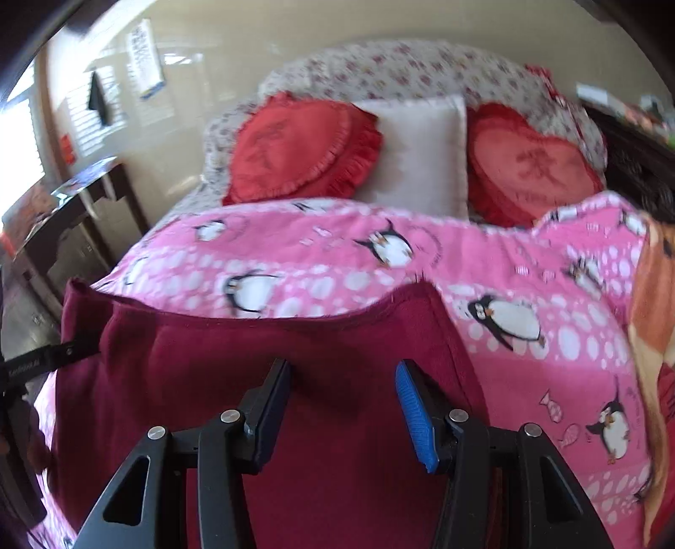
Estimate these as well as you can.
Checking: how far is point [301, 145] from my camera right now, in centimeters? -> 46 centimeters
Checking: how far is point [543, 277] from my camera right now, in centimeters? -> 17 centimeters
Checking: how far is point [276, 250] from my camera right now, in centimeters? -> 23 centimeters
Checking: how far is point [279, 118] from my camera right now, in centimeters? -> 49 centimeters
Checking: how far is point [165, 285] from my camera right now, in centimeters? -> 22 centimeters
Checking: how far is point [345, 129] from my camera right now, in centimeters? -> 42 centimeters
